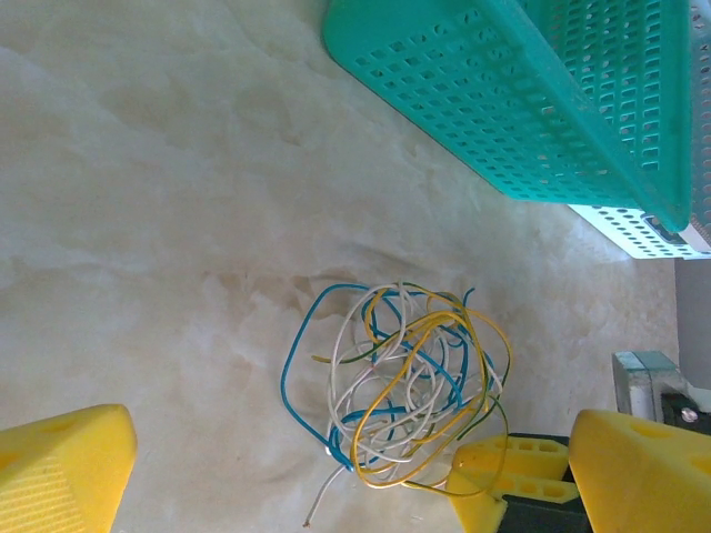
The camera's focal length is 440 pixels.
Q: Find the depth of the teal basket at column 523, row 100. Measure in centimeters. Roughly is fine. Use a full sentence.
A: The camera sees the teal basket at column 523, row 100 at a depth of 20 cm.
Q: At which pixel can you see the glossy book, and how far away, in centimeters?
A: I can't answer that: there isn't a glossy book in the photo.
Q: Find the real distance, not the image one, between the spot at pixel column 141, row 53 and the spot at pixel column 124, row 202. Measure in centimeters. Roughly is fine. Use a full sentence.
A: The real-world distance between the spot at pixel column 141, row 53 and the spot at pixel column 124, row 202 is approximately 6 cm.
